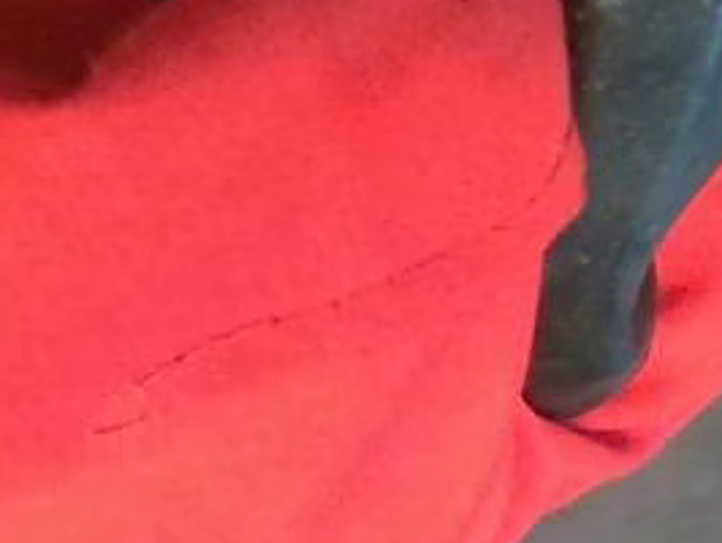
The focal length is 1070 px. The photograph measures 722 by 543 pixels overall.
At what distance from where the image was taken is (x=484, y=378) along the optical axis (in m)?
0.07

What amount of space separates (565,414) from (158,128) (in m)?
0.06

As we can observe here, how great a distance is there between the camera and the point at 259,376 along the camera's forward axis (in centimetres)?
6.1

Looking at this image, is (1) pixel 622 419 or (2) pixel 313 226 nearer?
(2) pixel 313 226

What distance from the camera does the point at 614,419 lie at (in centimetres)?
10.3

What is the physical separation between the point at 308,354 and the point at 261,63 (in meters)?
0.02

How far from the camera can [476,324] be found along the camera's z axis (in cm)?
6.6

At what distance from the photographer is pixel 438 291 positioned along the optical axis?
61 millimetres

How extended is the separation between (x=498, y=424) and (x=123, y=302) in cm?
3.4

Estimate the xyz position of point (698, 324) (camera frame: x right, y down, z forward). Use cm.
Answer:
(3.2, 0.5, 10.3)

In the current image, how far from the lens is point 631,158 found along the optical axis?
0.209 ft

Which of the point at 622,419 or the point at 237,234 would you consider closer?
the point at 237,234

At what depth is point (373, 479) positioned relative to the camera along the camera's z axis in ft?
0.25

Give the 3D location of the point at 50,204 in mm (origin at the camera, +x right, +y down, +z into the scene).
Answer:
(-16, -3, 55)

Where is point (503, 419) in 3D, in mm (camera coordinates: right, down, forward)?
(11, 11, 80)

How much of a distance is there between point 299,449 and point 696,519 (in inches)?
13.62

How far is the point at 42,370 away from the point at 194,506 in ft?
0.06

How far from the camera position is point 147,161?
0.06m

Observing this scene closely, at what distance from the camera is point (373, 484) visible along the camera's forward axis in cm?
7.6
